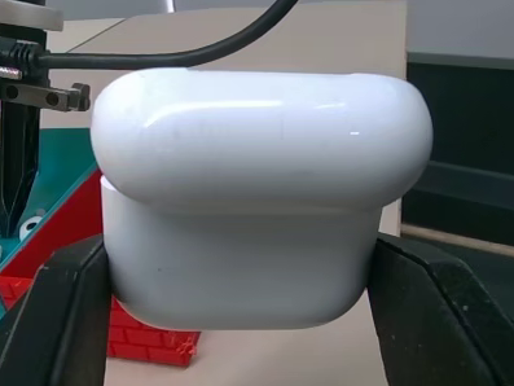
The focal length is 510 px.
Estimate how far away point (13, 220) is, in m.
0.26
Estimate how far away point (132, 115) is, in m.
0.07
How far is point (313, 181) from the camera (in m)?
0.07
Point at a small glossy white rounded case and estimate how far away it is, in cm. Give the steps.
Position in the image: (250, 183)
Opposite edges: (102, 198), (396, 198)
Size in pixels = 396 - 102 = 294 px
True size ≈ 4.5 cm
Distance from the camera = focal length × true size / size in pixels = 510 × 4.5 / 294 = 7.8 cm
